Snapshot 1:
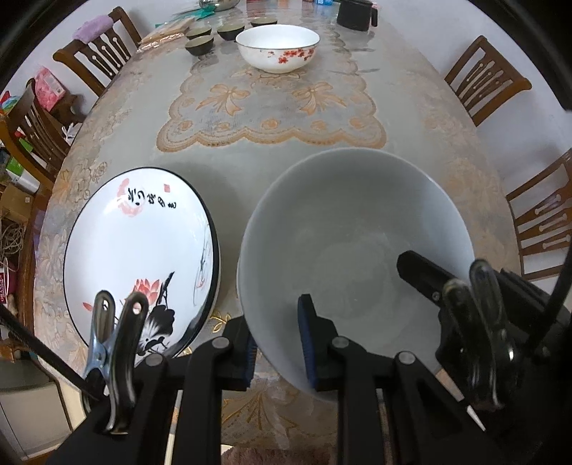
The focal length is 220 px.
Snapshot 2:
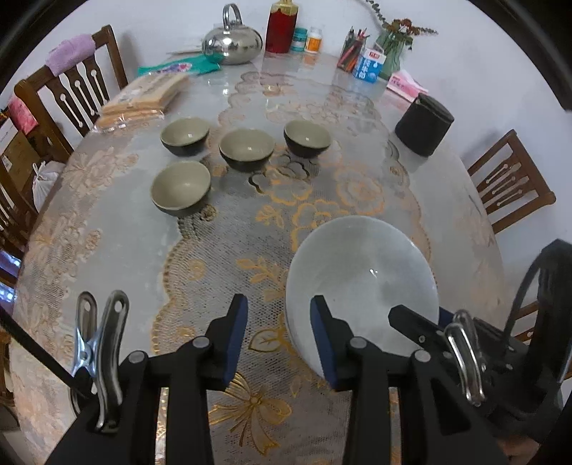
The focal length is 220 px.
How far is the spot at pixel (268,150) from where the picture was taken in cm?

approx. 21.8cm

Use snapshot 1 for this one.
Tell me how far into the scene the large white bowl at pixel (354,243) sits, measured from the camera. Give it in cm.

approx. 15.0cm

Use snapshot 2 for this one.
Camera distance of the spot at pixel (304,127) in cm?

approx. 24.8cm

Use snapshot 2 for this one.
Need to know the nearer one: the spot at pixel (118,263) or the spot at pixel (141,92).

the spot at pixel (118,263)

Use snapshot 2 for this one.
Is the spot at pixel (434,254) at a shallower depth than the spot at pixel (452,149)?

yes

